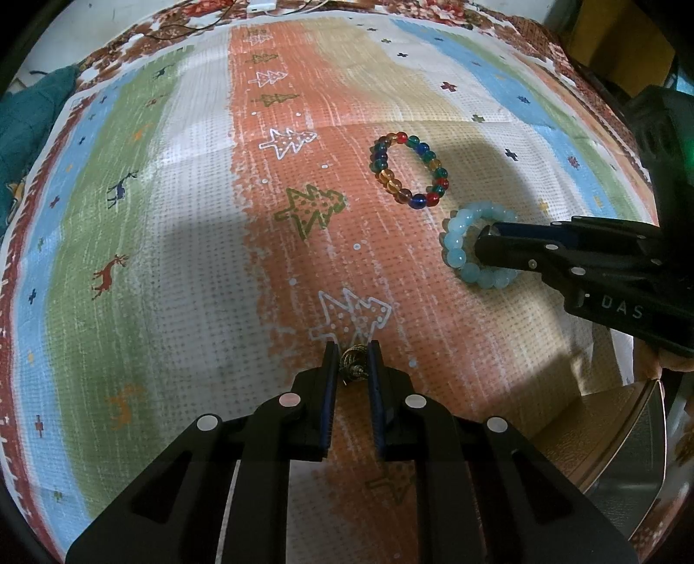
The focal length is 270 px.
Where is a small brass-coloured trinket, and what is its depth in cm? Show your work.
Location: (354, 363)
Endpoints: (352, 346), (353, 381)
Apparent span = sqrt((353 - 352)^2 + (381 - 346)^2) = 35 px
Physical span ≈ 1.7 cm
Distance from the camera = focal length * physical span / apparent span = 270 * 1.7 / 35 = 13.1 cm
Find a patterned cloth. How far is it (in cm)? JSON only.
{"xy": [173, 260], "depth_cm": 12.9}
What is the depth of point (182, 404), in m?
0.103
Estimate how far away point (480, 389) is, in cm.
12.3
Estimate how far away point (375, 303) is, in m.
0.134
